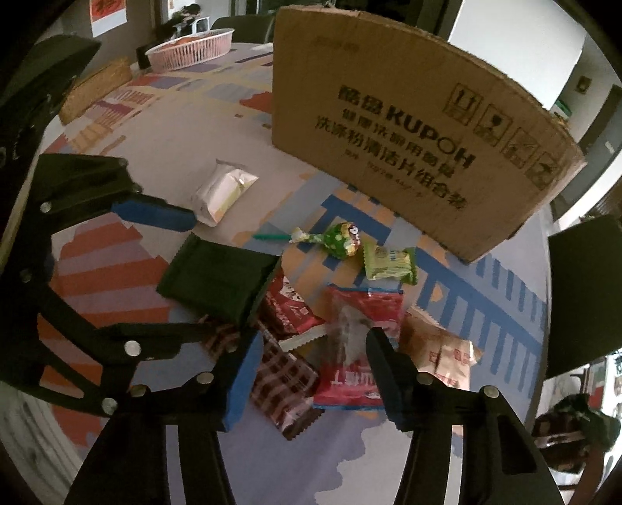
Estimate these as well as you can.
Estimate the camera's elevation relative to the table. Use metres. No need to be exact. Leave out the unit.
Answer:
0.15
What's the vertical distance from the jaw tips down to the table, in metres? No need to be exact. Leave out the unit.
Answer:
0.02
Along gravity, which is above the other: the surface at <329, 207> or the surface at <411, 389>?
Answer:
surface at <411, 389>
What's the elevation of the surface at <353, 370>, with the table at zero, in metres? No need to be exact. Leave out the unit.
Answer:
0.02
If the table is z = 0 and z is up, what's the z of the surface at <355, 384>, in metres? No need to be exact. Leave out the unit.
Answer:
0.02
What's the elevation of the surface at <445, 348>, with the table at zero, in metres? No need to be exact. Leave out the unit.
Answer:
0.04
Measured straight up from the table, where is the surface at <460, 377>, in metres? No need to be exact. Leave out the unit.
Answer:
0.04
